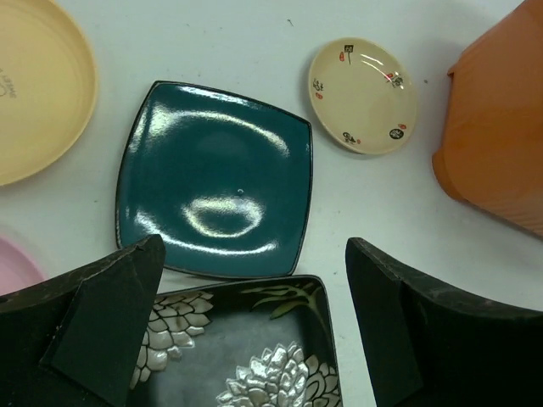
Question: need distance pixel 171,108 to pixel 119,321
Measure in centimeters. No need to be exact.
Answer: 26 cm

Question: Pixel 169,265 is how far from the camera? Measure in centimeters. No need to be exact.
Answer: 30 cm

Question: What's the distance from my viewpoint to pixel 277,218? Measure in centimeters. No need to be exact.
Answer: 34 cm

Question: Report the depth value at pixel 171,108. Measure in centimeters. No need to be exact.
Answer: 32 cm

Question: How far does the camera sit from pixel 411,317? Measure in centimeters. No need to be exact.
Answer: 8 cm

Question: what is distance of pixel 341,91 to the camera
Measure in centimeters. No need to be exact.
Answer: 41 cm

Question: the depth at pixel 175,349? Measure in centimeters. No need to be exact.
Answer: 29 cm

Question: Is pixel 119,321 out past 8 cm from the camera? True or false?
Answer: true

